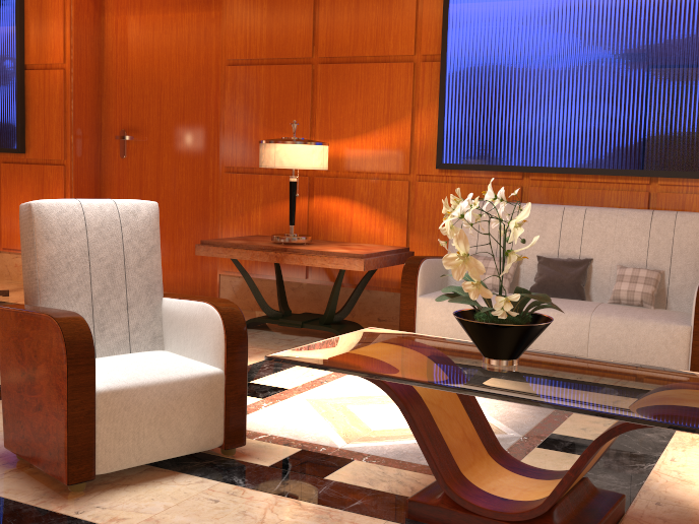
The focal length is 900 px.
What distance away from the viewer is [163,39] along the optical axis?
7529 millimetres

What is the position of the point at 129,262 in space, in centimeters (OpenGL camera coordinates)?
(-86, 0, -355)

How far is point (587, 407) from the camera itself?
8.12 ft

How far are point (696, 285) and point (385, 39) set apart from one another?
264 centimetres

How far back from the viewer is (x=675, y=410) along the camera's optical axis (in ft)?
8.10

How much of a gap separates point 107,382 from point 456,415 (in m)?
1.21

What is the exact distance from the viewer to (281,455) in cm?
351

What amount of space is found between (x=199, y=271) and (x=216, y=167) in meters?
0.89

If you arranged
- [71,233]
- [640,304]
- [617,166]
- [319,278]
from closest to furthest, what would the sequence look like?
[71,233]
[640,304]
[617,166]
[319,278]

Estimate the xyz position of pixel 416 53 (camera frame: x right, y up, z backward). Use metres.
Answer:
(0.45, 1.41, -6.10)

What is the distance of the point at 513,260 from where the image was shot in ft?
8.86

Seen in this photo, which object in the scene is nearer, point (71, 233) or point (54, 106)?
point (71, 233)

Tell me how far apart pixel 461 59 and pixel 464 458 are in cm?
350

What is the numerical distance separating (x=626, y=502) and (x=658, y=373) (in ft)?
1.67

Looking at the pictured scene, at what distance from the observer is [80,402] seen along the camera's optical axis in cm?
300

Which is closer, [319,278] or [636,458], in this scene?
[636,458]

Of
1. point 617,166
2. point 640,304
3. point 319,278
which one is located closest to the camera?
point 640,304

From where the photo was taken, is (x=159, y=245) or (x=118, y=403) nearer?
(x=118, y=403)

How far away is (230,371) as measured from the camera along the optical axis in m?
3.40

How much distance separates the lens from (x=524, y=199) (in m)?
5.81

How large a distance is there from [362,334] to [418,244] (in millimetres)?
2788

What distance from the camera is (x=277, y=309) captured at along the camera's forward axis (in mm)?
6817

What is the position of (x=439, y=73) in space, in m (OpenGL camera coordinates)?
(0.60, 1.26, -6.00)
